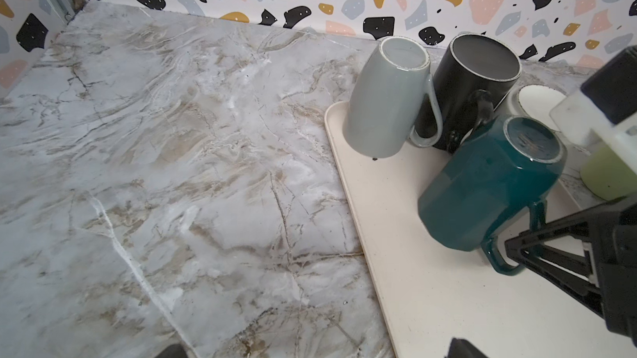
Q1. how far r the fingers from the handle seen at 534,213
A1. around 202mm

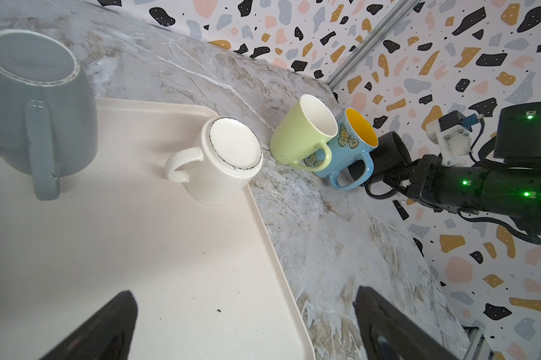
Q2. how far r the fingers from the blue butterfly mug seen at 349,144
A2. around 350mm

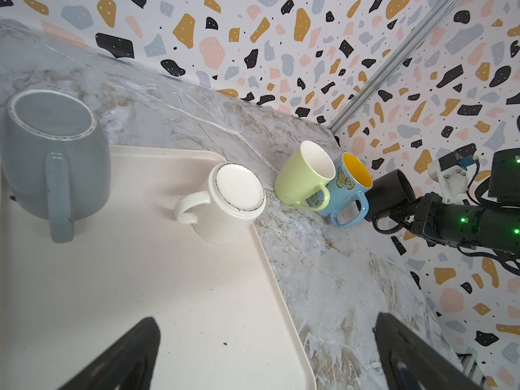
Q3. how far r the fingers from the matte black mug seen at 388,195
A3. around 430mm

